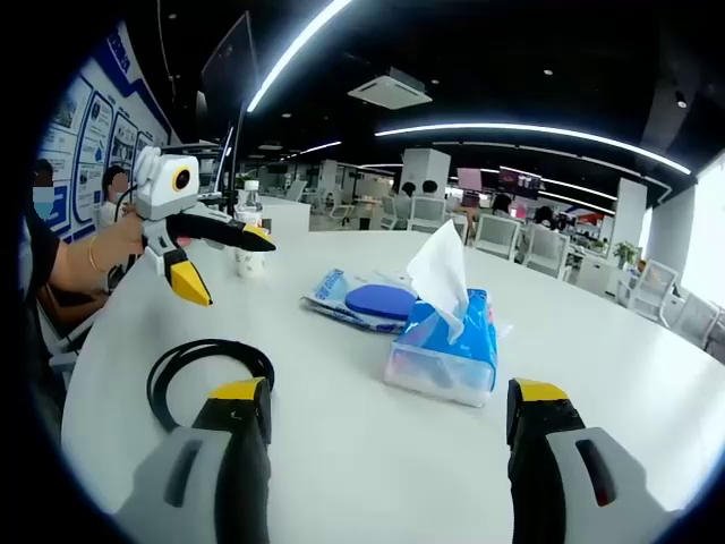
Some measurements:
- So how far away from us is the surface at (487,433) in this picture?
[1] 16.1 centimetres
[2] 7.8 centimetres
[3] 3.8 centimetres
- 1
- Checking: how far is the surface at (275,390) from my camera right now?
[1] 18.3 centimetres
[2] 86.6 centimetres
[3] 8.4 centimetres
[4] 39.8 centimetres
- 1
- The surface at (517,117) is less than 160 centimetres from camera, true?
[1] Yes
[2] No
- 2
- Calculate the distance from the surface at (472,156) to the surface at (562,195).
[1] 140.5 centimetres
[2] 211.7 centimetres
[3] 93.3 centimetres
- 2
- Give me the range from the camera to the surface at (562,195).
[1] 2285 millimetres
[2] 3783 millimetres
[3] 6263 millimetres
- 2
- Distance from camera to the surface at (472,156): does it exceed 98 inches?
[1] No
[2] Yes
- 2
